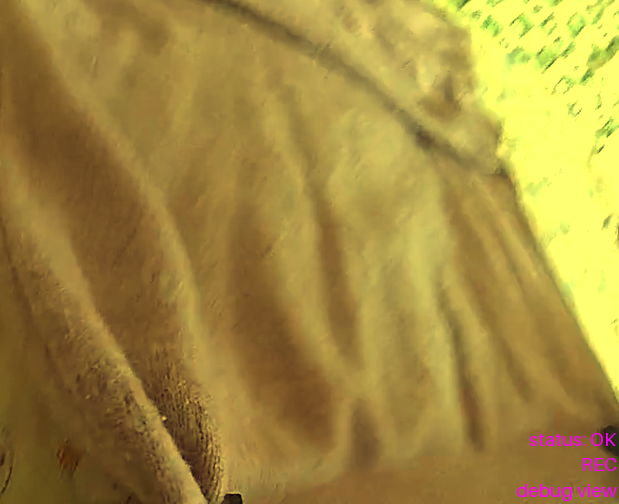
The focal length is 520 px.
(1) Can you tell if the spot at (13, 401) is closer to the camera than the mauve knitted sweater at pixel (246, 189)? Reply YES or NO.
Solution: YES
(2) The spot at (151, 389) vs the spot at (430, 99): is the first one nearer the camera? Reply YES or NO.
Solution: YES
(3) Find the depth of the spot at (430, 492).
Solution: I'd say 170 millimeters.
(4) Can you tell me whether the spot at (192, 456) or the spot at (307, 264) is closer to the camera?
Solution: It's the spot at (192, 456).
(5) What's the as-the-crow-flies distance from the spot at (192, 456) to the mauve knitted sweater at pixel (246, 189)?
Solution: I'd say 113 millimeters.
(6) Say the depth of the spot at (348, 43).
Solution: Estimated at 357 millimeters.
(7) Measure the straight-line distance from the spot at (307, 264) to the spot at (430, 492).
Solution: Straight line: 96 millimeters.
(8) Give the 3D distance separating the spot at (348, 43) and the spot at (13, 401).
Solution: Somewhere around 330 millimeters.
